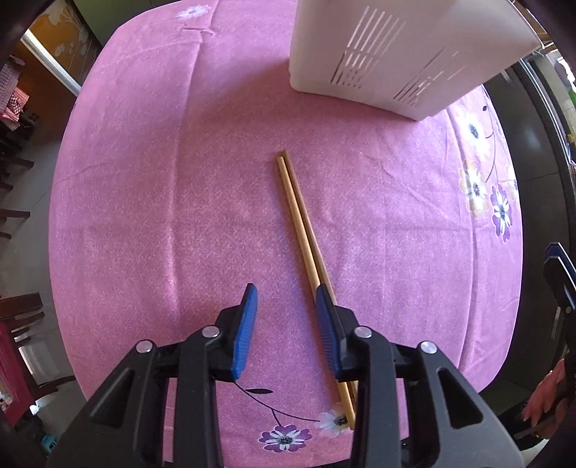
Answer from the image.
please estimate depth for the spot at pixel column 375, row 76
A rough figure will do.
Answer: roughly 12 cm
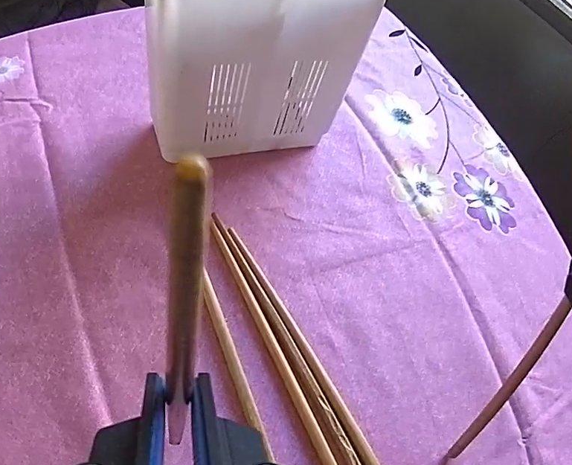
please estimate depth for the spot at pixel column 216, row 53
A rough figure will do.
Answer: roughly 25 cm
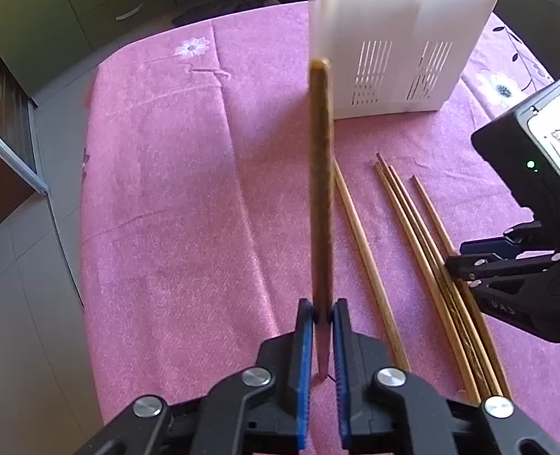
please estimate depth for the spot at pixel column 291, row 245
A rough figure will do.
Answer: roughly 27 cm
